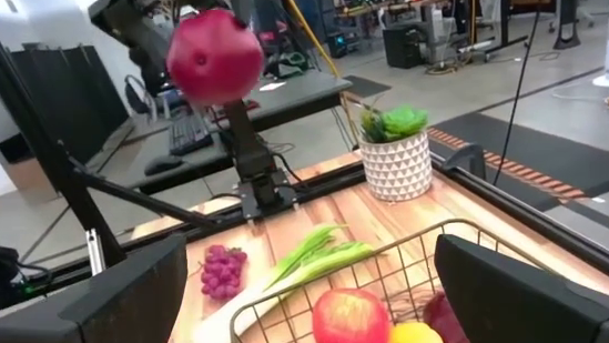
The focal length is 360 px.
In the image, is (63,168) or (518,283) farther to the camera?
(63,168)

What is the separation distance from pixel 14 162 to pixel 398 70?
5249mm

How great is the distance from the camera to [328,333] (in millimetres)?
328

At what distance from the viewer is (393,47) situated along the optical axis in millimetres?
5081

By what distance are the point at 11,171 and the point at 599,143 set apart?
19.261 ft

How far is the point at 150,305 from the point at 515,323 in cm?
8.0

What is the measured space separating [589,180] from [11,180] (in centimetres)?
585.7

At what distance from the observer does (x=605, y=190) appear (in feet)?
6.067

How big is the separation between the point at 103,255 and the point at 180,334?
0.305m

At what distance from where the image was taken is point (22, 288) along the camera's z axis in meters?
0.730

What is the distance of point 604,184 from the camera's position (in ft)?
6.192

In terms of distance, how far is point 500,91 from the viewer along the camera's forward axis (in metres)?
3.399

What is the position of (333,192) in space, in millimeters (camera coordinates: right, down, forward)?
(63, 48, 815)

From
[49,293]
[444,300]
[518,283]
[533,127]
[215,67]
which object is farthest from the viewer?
[533,127]

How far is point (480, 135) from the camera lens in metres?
2.683

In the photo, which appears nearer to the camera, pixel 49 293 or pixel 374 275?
pixel 374 275

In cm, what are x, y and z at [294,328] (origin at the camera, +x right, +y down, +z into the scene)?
(-1.4, 21.9, 49.3)

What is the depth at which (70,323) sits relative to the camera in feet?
0.176

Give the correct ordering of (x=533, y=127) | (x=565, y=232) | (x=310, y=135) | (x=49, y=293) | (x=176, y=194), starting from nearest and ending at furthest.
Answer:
(x=565, y=232)
(x=49, y=293)
(x=176, y=194)
(x=533, y=127)
(x=310, y=135)

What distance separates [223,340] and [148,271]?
0.448 metres

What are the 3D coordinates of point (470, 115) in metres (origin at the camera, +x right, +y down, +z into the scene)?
(1.359, -0.451, 3.046)

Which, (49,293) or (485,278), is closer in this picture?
(485,278)

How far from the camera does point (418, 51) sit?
16.091 feet
